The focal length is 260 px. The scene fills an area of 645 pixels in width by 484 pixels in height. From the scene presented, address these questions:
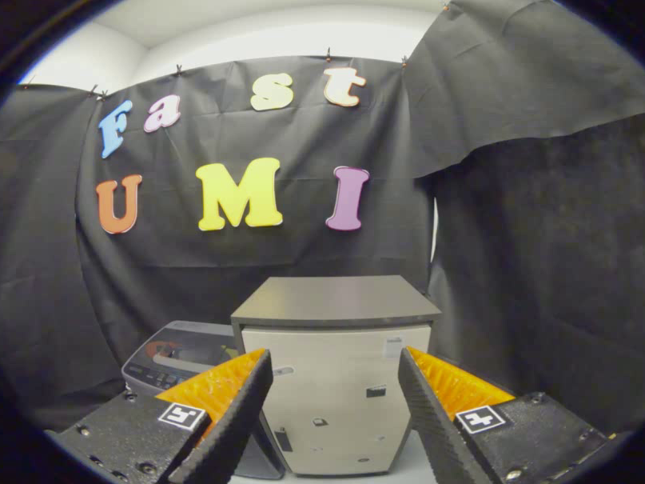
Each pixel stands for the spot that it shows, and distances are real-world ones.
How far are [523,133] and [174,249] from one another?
4.032ft

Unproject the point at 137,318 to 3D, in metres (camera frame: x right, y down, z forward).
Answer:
(-0.948, 0.425, 0.992)

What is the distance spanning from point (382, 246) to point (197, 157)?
86.9 centimetres

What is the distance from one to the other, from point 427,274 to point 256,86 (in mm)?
1161

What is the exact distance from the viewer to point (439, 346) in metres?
0.835

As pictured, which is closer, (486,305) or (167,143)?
(486,305)

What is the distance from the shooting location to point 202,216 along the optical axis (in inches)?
37.82

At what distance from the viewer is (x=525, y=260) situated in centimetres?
45.0

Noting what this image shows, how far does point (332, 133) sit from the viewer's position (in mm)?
947

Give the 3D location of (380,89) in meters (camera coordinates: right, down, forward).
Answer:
(0.238, -0.779, 0.924)

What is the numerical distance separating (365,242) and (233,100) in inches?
35.85

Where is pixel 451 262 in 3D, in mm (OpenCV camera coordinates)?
(427, 74, 781)

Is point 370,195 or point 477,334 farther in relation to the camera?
point 370,195

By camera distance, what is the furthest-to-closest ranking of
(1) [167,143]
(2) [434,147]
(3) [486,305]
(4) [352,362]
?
(1) [167,143] → (2) [434,147] → (3) [486,305] → (4) [352,362]

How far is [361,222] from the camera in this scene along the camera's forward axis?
39.43 inches

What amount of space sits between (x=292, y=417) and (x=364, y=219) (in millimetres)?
817

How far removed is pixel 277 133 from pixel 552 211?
965mm

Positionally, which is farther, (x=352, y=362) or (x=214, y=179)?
(x=214, y=179)

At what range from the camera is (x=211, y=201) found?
37.56 inches

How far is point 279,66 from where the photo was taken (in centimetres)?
88.8

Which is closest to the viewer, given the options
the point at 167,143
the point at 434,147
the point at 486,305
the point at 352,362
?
the point at 352,362

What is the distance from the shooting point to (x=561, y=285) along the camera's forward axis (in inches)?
13.20

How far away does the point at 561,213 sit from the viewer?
33.1cm
